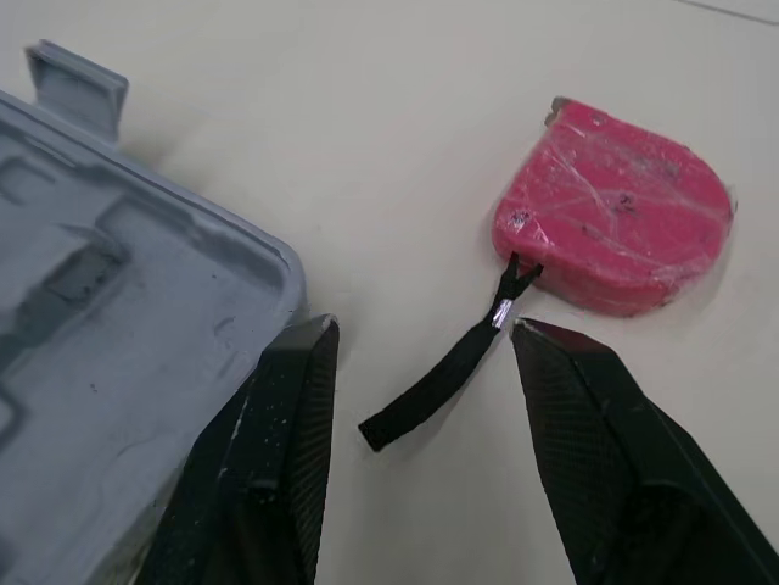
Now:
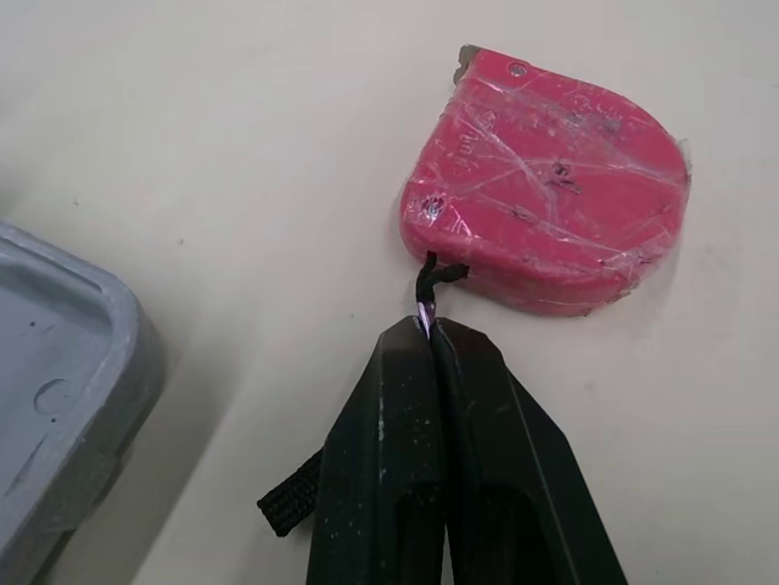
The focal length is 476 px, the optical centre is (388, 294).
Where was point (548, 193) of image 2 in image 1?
[612, 216]
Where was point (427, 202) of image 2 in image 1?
[516, 215]
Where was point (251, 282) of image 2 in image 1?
[375, 262]
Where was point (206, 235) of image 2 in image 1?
[344, 225]
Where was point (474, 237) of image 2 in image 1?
[550, 243]
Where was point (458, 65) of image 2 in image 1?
[550, 110]
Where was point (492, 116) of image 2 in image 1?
[574, 154]
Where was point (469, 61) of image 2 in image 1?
[559, 109]
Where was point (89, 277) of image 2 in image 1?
[275, 242]
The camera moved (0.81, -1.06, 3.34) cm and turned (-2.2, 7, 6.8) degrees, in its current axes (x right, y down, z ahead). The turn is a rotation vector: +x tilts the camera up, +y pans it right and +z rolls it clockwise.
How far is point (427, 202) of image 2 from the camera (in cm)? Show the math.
Same point in image 1: (516, 215)
Lens distortion: small
With the camera's turn undone = (516, 215) rotated by (2.2, -7, -6.8) degrees = (445, 187)
Shift in x = 445 - 427 = 18 px
Pixels from centre = 445 - 388 = 57 px
Depth = (focal length * move right - pixels from centre * move ahead) / shift = (476 * 0.81 - 57 * 3.34) / 18 = (385.56 - 190.38) / 18 = 195.18 / 18 = 10.8 cm
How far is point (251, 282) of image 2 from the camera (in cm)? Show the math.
Same point in image 1: (375, 262)
Lens distortion: small
With the camera's turn undone = (375, 262) rotated by (2.2, -7, -6.8) degrees = (311, 248)
Shift in x = 311 - 251 = 60 px
Pixels from centre = 311 - 388 = -77 px
Depth = (focal length * move right - pixels from centre * move ahead) / shift = (476 * 0.81 - (-77) * 3.34) / 60 = (385.56 - (-257.18)) / 60 = 642.74 / 60 = 10.7 cm
